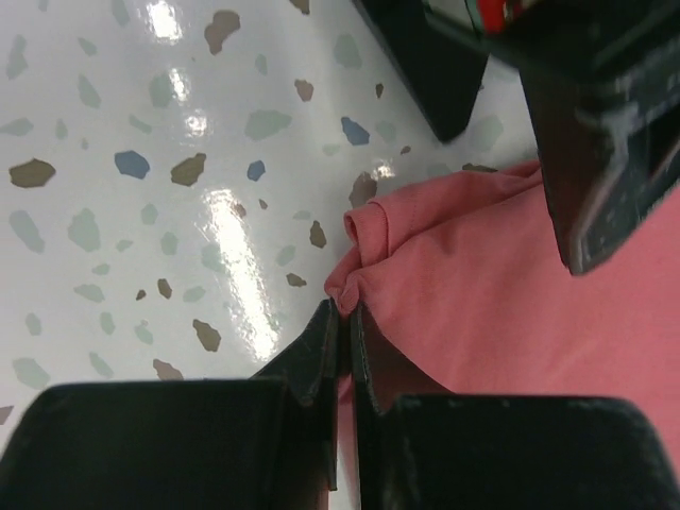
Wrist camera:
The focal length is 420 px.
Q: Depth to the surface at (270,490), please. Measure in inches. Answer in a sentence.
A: The surface at (270,490) appears at a camera distance of 1.3 in.
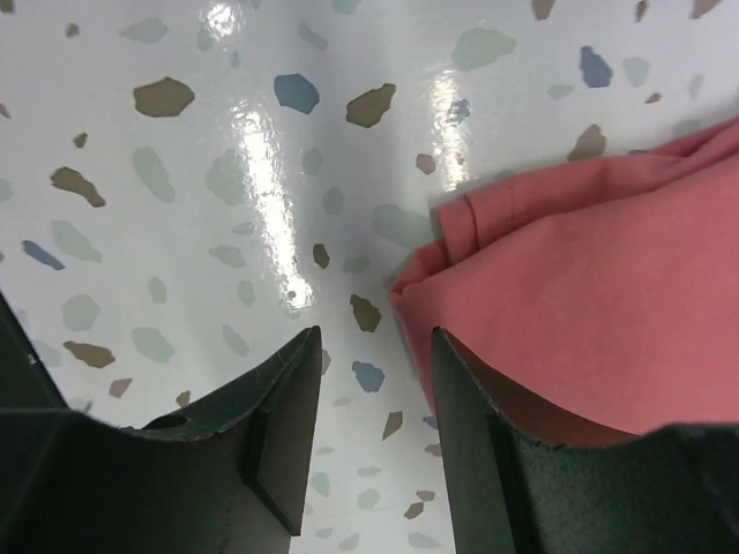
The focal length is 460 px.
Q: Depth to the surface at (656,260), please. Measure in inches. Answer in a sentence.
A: The surface at (656,260) appears at a camera distance of 6.3 in.
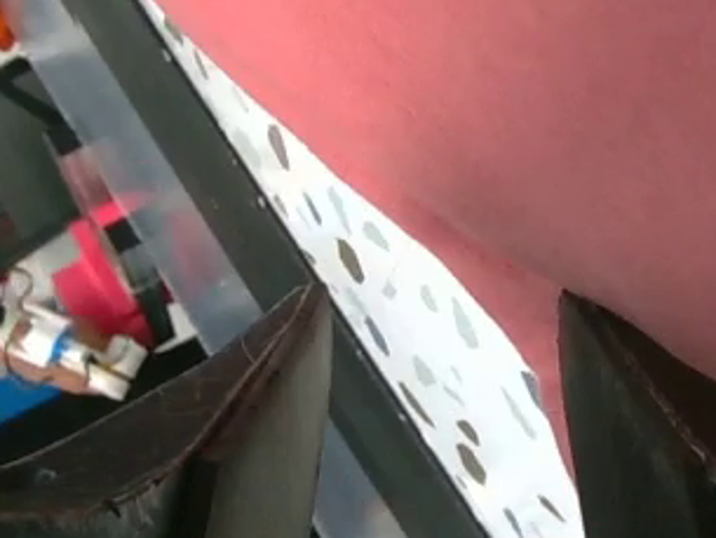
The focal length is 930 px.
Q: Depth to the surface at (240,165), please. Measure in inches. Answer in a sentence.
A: The surface at (240,165) appears at a camera distance of 13.2 in.
